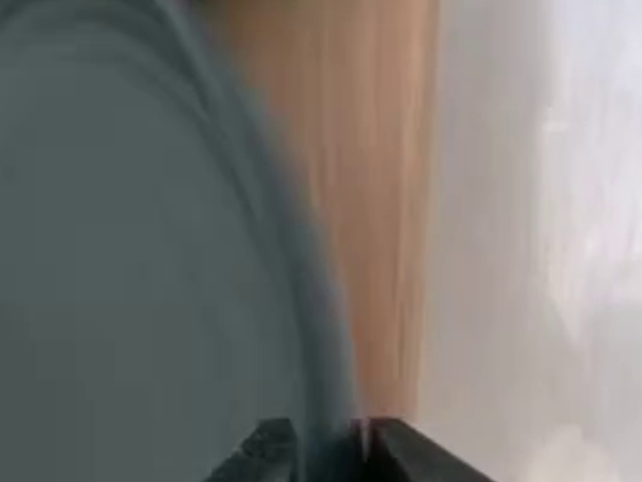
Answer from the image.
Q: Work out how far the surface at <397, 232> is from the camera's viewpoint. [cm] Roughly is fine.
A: 20 cm
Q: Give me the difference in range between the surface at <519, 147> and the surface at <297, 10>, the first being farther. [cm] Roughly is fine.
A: 13 cm
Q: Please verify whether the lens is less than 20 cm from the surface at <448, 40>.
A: no
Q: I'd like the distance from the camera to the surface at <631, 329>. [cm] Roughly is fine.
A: 32 cm
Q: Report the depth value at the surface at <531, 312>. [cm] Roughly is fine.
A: 33 cm
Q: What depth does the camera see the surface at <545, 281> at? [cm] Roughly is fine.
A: 33 cm
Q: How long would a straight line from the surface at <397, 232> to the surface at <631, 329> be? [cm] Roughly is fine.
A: 16 cm
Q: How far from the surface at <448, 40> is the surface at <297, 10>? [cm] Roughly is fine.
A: 16 cm
